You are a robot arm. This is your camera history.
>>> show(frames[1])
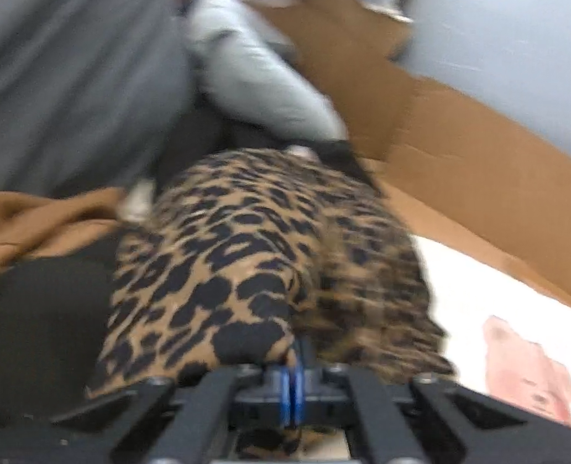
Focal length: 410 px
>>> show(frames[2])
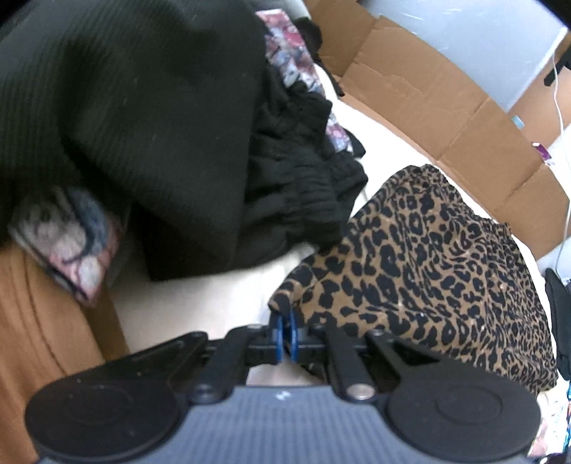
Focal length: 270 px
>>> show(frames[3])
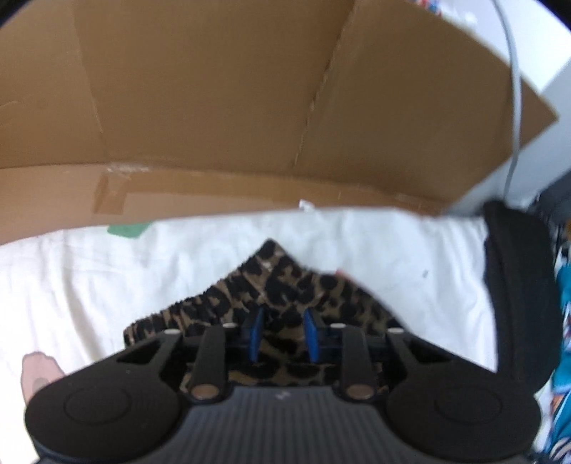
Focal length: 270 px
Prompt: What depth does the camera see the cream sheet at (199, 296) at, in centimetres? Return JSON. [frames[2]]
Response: {"value_cm": 16.1}

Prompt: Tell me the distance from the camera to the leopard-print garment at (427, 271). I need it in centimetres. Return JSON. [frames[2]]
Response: {"value_cm": 25.9}

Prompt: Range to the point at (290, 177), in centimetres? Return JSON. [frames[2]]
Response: {"value_cm": 18.2}

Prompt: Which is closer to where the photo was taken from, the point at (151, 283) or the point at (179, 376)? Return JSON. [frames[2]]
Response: {"value": "point at (179, 376)"}

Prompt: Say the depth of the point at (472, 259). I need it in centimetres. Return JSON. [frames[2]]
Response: {"value_cm": 26.5}

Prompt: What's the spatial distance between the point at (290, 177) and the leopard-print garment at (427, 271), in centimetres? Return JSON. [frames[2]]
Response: {"value_cm": 18.9}

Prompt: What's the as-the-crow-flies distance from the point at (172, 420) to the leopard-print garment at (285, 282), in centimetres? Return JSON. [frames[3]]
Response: {"value_cm": 12.9}

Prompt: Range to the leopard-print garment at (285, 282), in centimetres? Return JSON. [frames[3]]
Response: {"value_cm": 17.0}

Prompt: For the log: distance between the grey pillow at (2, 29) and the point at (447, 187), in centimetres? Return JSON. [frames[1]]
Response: {"value_cm": 68.8}

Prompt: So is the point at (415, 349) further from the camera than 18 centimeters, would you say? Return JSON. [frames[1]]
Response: {"value": true}

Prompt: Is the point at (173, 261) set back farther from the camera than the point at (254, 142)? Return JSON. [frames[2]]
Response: {"value": false}

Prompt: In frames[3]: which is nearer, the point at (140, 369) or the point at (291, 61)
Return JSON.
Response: {"value": "point at (140, 369)"}

